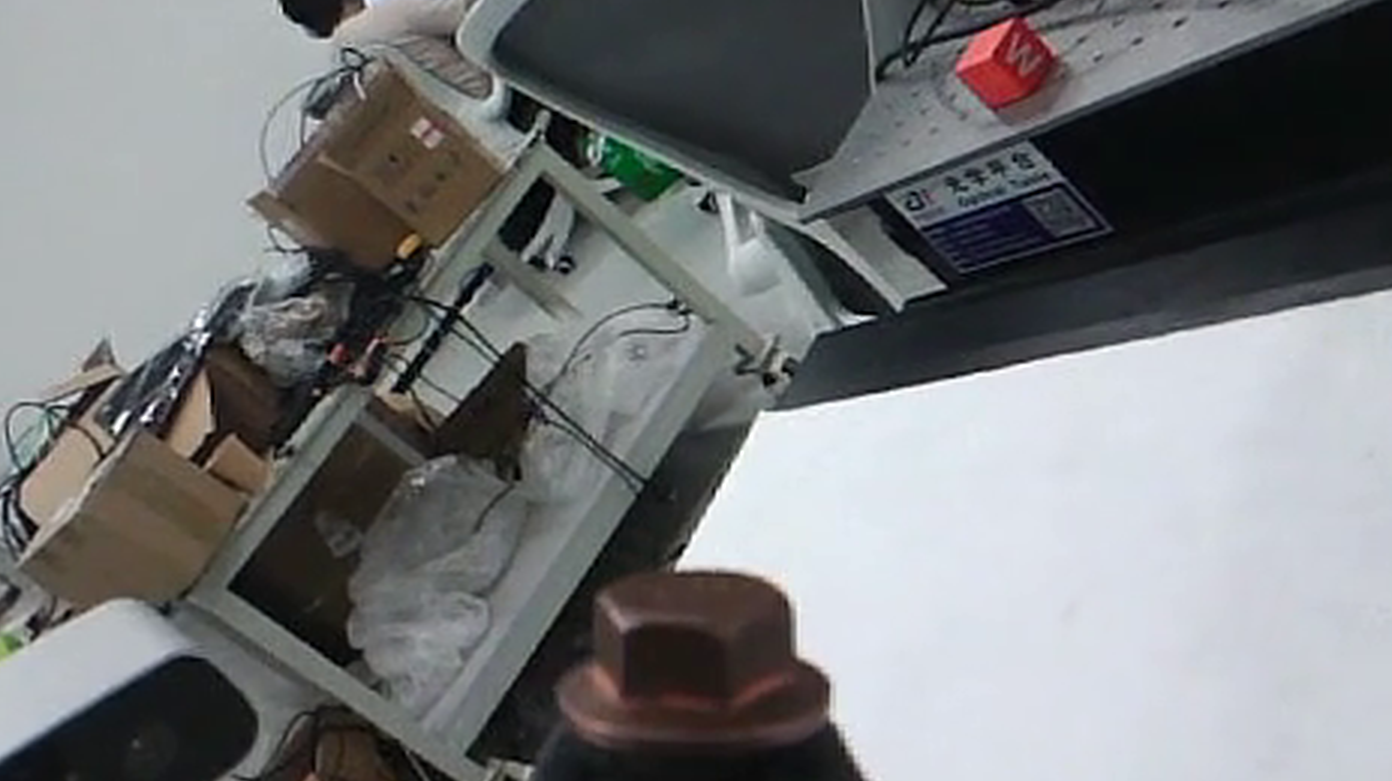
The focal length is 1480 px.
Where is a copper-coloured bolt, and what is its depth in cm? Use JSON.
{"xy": [699, 668], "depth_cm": 10.0}
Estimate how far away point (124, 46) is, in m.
3.56
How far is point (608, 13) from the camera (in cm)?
120.1
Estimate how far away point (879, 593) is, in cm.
64.3
